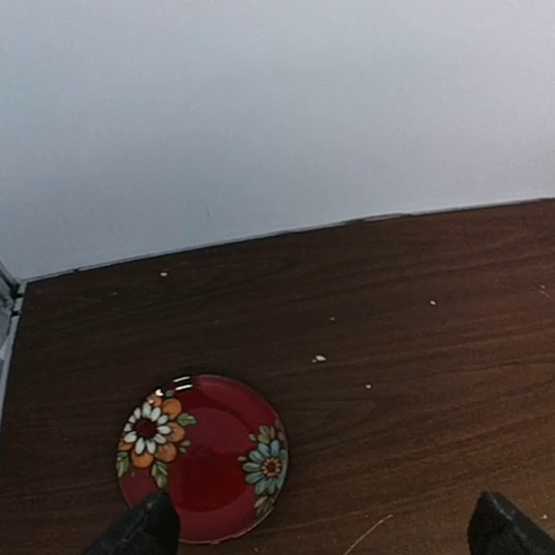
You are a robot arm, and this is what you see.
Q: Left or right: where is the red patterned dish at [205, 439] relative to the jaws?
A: The answer is left.
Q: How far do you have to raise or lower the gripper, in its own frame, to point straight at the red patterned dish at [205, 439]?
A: It's 0.189 meters down in the gripper's frame.
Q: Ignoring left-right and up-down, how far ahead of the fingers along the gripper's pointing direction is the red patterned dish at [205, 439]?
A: Looks like 0.222 meters.
